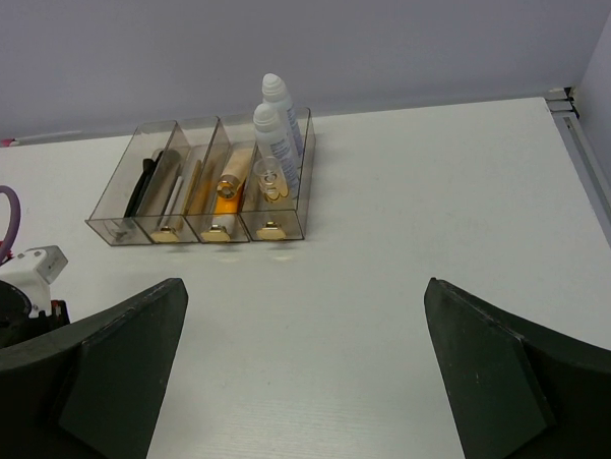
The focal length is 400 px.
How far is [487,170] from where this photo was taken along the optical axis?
58.0cm

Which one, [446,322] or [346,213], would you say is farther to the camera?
[346,213]

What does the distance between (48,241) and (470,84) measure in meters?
0.770

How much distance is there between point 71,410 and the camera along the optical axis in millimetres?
79

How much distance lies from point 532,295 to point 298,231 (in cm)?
29.4

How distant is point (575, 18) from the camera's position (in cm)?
59.4

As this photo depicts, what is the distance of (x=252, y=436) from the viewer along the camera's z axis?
0.419 m

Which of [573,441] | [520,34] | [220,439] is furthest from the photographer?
[520,34]

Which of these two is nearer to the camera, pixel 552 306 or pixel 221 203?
pixel 552 306

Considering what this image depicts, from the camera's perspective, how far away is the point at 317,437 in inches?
16.08

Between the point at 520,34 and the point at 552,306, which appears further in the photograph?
the point at 520,34

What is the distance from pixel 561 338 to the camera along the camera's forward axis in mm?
88

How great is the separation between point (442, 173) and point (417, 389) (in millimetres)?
317

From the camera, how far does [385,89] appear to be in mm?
723

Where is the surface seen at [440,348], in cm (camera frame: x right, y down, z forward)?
(4.4, 3.9, 13.1)

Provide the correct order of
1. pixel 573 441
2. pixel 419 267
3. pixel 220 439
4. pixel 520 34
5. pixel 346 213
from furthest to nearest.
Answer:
pixel 520 34 > pixel 346 213 > pixel 419 267 > pixel 220 439 > pixel 573 441

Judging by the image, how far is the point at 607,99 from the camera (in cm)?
58.4

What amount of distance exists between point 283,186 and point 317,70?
0.980ft

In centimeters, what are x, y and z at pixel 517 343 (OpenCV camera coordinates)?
(4.5, 2.4, 8.3)

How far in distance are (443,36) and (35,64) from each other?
73.7 cm

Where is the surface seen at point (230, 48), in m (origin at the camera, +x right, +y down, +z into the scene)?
(-0.129, -0.311, 0.683)

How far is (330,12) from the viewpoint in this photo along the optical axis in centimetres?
62.0

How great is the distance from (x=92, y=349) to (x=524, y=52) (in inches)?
29.67
